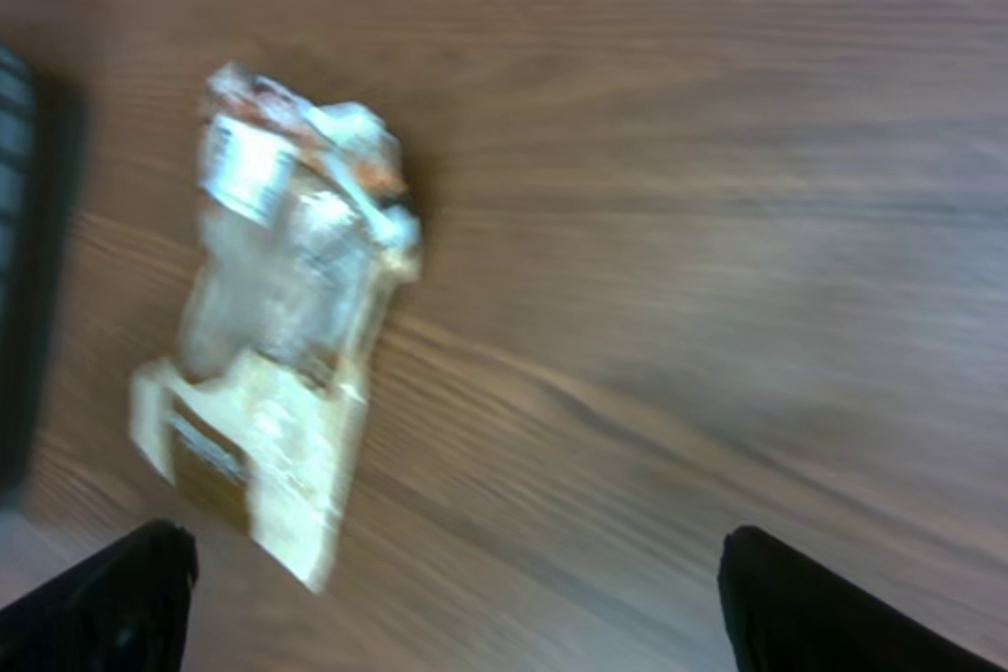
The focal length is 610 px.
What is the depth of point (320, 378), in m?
0.28
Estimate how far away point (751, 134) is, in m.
0.20
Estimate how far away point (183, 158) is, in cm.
36.8
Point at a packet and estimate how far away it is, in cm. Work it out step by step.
Location: (252, 400)
Opposite edges: (226, 521), (330, 106)
Span in the image = √((330 − 226)² + (521 − 106)²) = 428 px
Actual span ≈ 21.8 cm
Distance from the camera = focal length × actual span / span in the image = 610 × 21.8 / 428 = 31.1 cm
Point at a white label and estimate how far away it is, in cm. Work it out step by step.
Location: (252, 162)
Opposite edges: (228, 208), (260, 128)
Span in the image = √((260 − 228)² + (208 − 128)²) = 86 px
Actual span ≈ 4.1 cm
Distance from the camera = focal length × actual span / span in the image = 610 × 4.1 / 86 = 29.1 cm
